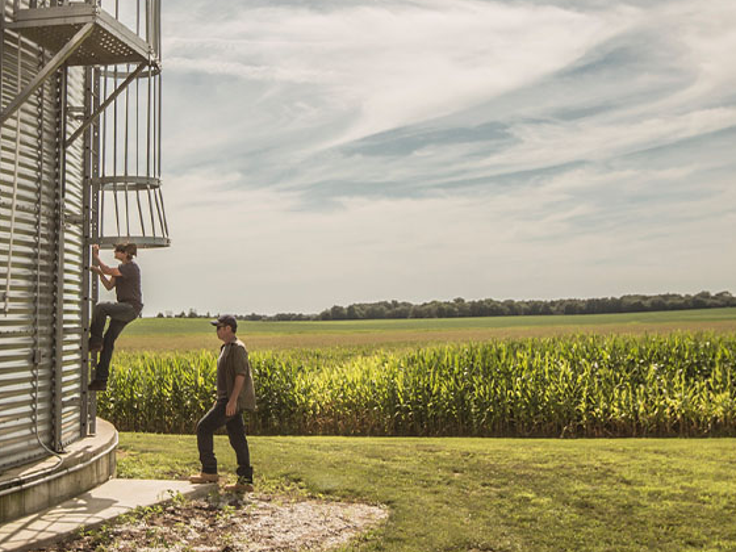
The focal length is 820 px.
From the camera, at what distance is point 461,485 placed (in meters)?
10.9

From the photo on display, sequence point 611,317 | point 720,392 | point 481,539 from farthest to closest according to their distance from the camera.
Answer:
point 611,317, point 720,392, point 481,539

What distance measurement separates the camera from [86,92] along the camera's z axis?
408 inches

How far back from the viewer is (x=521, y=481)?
11191 millimetres

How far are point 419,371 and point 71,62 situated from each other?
1255 cm

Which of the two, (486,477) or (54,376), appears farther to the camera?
(486,477)

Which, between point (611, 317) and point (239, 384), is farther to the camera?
point (611, 317)

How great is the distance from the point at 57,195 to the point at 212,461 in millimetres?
3770

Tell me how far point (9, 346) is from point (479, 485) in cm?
615

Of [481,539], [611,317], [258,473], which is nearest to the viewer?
[481,539]

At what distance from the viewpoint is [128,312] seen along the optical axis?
385 inches

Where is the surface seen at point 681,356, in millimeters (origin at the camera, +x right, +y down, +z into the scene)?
(7540, 1953, 20497)

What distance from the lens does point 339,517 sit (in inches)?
363

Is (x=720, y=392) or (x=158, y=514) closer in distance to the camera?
(x=158, y=514)

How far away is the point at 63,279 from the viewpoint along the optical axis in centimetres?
946

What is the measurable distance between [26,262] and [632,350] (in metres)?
15.5

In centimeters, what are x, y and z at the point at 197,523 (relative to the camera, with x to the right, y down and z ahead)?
(-178, 259, 848)

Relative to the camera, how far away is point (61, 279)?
934 centimetres

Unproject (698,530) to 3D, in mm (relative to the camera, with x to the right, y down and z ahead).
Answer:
(3421, 2646, 8851)

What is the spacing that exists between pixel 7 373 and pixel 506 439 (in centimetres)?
1061

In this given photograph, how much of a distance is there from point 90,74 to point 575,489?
8.26 metres

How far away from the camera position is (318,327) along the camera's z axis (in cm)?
7329

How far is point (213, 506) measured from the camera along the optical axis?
30.2ft
